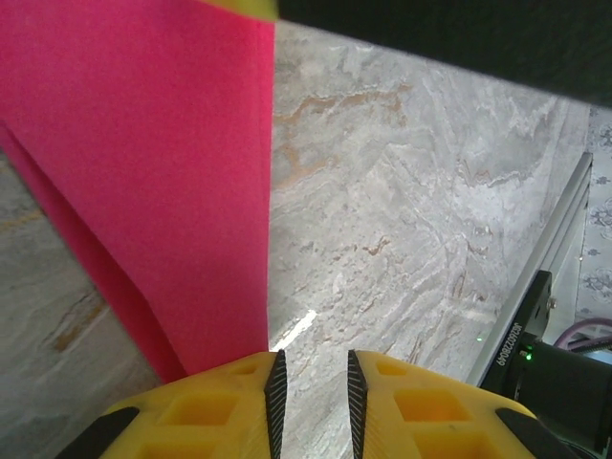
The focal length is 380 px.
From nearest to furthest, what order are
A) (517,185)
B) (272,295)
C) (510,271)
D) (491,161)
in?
(272,295) < (491,161) < (517,185) < (510,271)

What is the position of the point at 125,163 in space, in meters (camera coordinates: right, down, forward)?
(-0.033, -0.012, 0.067)

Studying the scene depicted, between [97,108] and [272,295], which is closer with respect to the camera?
[97,108]

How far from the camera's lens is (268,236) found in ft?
0.312

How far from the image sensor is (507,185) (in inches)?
9.16

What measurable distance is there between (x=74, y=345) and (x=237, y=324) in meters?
0.035

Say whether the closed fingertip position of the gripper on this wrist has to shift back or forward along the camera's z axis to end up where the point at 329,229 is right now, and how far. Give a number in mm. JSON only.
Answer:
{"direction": "forward", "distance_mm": 20}

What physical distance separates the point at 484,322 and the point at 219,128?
0.230 m

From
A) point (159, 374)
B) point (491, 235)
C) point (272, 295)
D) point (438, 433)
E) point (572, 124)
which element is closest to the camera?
point (438, 433)

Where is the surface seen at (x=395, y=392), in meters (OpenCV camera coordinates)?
(0.015, 0.030, 0.068)

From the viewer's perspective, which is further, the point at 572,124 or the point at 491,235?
the point at 572,124

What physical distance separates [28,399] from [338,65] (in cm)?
10.1

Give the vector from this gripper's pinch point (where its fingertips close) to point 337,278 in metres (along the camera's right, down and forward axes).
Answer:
(0.007, -0.020, 0.027)

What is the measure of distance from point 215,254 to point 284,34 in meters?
0.054

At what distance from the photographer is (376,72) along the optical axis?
0.116m

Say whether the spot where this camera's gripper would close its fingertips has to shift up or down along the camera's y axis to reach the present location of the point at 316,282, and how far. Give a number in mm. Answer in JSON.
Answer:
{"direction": "up", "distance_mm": 19}

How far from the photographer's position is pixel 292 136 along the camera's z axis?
0.095m

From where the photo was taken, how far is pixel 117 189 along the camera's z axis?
2.62 inches

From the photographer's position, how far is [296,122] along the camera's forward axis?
9.6 cm

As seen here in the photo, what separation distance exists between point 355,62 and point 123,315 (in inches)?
3.50

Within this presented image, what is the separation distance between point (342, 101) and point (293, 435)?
0.103 meters

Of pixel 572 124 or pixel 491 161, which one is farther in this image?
pixel 572 124

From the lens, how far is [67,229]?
0.062 meters

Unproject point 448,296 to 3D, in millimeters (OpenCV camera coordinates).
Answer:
(70, 34, 191)

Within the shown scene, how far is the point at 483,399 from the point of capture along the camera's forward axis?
0.065 meters

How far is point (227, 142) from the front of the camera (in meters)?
0.081

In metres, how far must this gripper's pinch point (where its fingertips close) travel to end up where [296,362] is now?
0.021
